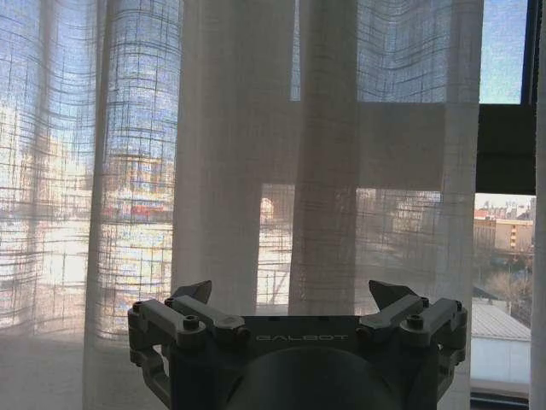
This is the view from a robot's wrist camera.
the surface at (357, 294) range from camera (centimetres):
44.1
